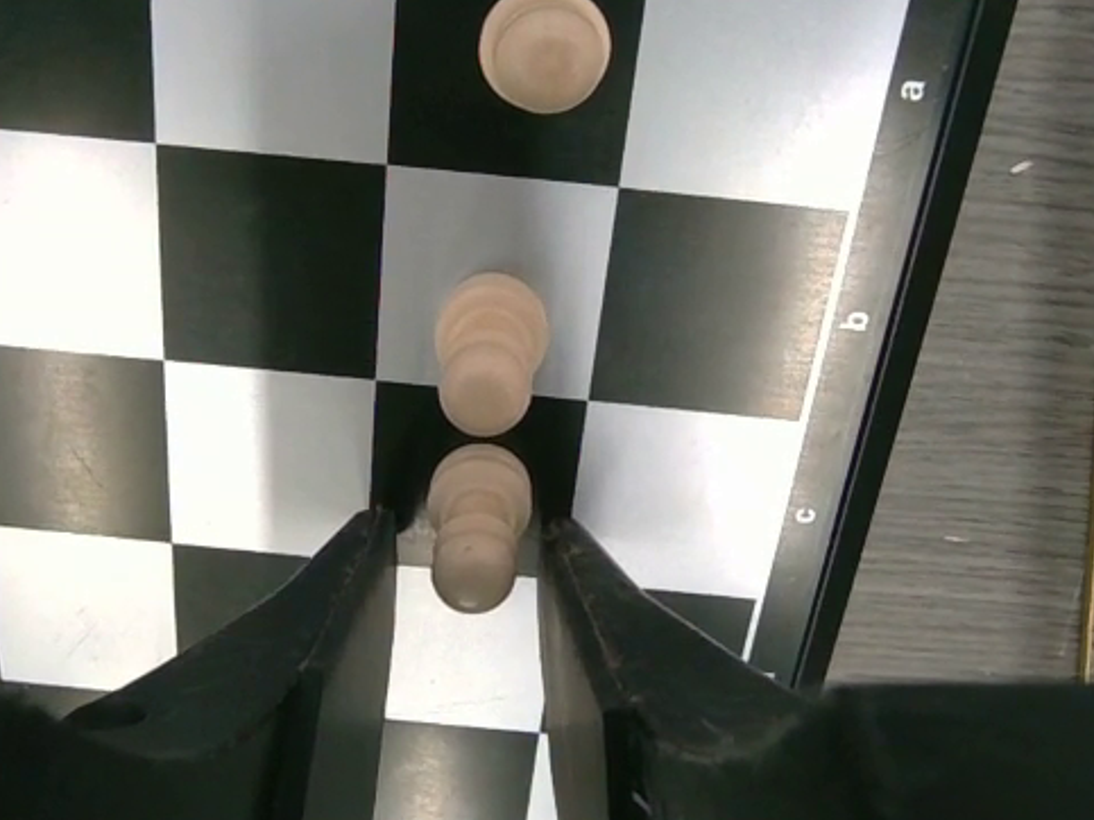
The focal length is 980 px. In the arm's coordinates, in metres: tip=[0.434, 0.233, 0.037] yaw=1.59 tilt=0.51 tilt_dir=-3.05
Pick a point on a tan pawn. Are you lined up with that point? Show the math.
Tan pawn: pixel (494, 331)
Going straight down, the gripper lands at: (459, 531)
Gap right in the image ≈ 0.006 m
Gap up in the image ≈ 0.035 m
Image right, in the arm's axes = (cos(yaw), sin(yaw)) = (cos(1.59), sin(1.59)) = (-0.019, 1.000)
Image up, in the arm's axes = (-sin(yaw), cos(yaw)) = (-1.000, -0.019)
Move = gap right × image right + gap up × image up = 0.006 × (-0.019, 1.000) + 0.035 × (-1.000, -0.019) = (-0.035, 0.005) m
Target = tip + move = (0.434, 0.233) + (-0.035, 0.005) = (0.399, 0.238) m
Distance to move = √((-0.035)² + 0.005²) = 0.035 m
Lined up (within 0.02 m)? 0.035 ≥ 0.02, so no
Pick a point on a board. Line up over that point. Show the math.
Board: pixel (35, 157)
Going straight down, the gripper lands at: (459, 531)
Gap right in the image ≈ -0.057 m
Gap up in the image ≈ 0.055 m
Image right, in the arm's axes = (cos(yaw), sin(yaw)) = (cos(1.59), sin(1.59)) = (-0.019, 1.000)
Image up, in the arm's axes = (-sin(yaw), cos(yaw)) = (-1.000, -0.019)
Move = gap right × image right + gap up × image up = -0.057 × (-0.019, 1.000) + 0.055 × (-1.000, -0.019) = (-0.054, -0.058) m
Target = tip + move = (0.434, 0.233) + (-0.054, -0.058) = (0.380, 0.175) m
Distance to move = √((-0.054)² + (-0.058)²) = 0.079 m
Lined up before the move (within 0.02 m)? 0.079 ≥ 0.02, so no
